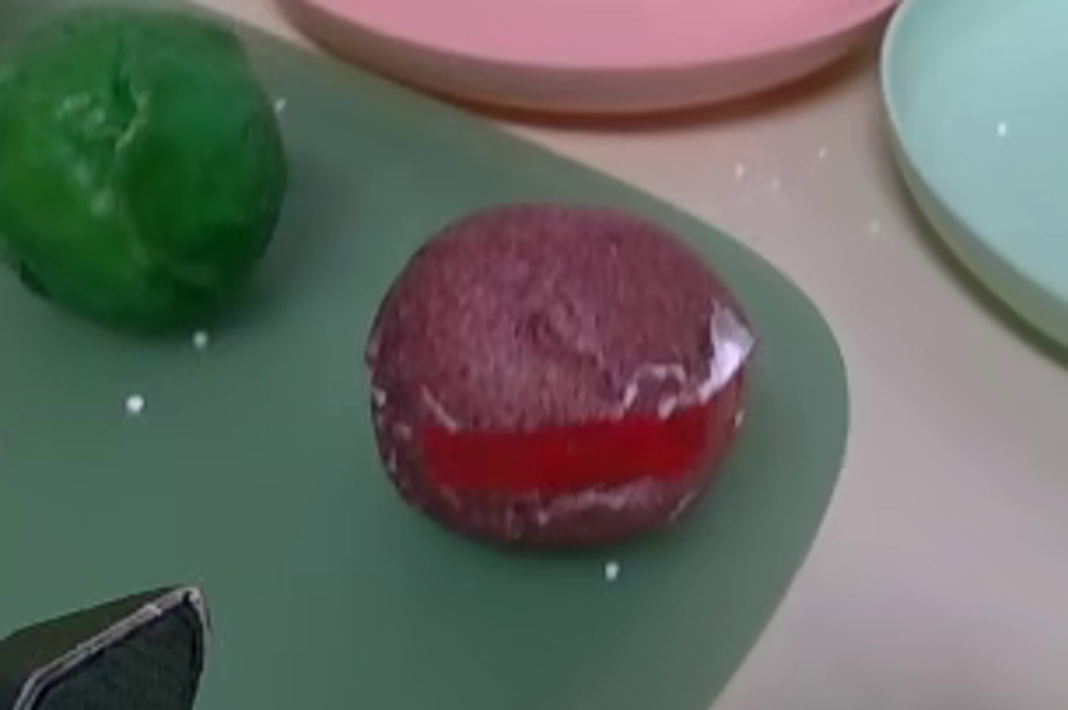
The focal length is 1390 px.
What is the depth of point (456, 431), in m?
0.213
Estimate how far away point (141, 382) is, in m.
0.259
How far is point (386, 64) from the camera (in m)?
0.324
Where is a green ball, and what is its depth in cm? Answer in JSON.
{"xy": [120, 162], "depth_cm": 23.3}
